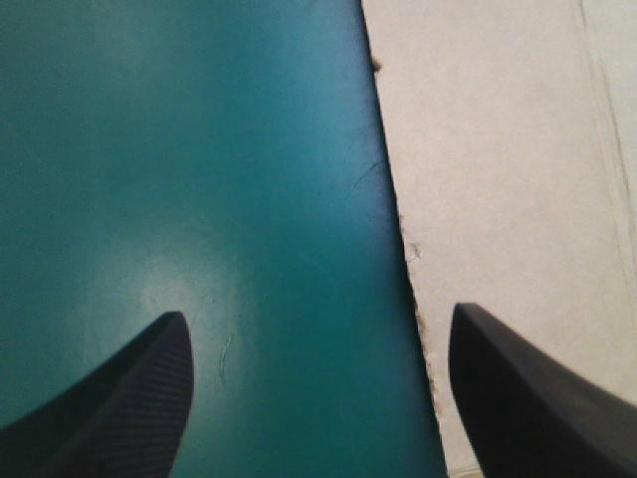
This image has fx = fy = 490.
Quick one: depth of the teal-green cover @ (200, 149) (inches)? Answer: I'd estimate 9.8 inches.
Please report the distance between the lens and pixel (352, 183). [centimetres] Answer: Somewhere near 24.0 centimetres.
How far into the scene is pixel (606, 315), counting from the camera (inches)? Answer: Pixel (606, 315) sits about 8.9 inches away.
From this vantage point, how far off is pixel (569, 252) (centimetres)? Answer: The depth is 22.8 centimetres.
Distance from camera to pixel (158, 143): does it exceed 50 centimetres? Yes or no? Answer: No
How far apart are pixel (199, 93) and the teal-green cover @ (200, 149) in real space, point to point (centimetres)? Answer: I'd say 2.9 centimetres.
